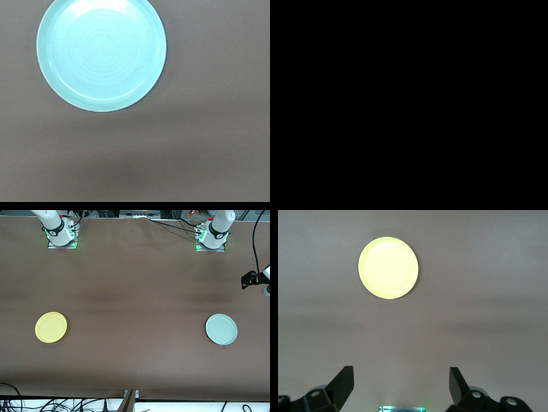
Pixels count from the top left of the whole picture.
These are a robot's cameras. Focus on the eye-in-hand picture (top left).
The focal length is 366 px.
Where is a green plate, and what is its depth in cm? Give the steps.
Location: (102, 46)
Edges: (55, 1), (148, 92)
Size in pixels = √((148 - 55)² + (92 - 1)²) = 130 px
True size ≈ 18.7 cm
Distance from the camera = focal length · true size / size in pixels = 366 · 18.7 / 130 = 52.6 cm
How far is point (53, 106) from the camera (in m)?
0.552
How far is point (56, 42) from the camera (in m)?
0.531
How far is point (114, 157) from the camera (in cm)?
56.3
